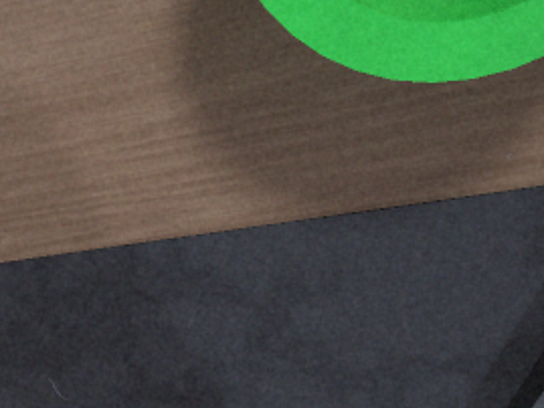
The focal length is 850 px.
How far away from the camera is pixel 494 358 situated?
0.30 meters

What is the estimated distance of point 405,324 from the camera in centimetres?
29.8

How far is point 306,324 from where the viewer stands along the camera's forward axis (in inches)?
11.65

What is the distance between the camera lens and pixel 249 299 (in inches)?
11.45

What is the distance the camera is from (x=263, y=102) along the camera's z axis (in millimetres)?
263
